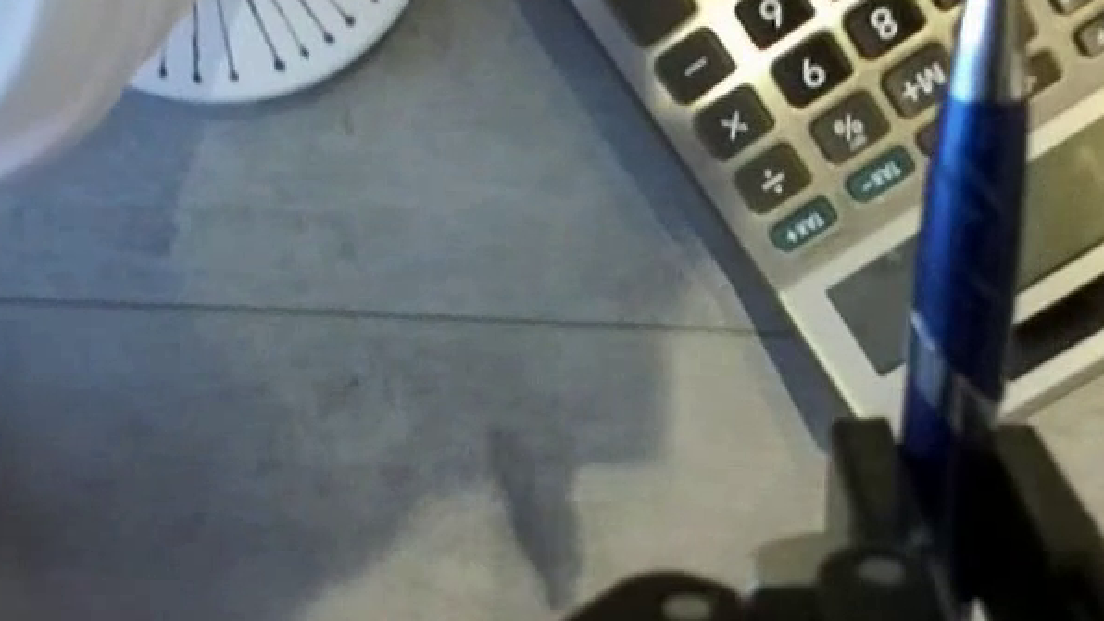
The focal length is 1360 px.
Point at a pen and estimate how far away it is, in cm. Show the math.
Pixel: (967, 243)
Edge pixels: (921, 225), (1019, 234)
Span in pixels = sqrt((1019 - 921)^2 + (234 - 225)^2) = 98 px
True span: about 1.1 cm
Depth = focal length * true span / span in pixels = 1360 * 1.1 / 98 = 15.3 cm
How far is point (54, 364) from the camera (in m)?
0.323
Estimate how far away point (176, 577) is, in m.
0.347
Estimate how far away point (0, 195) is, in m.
0.305
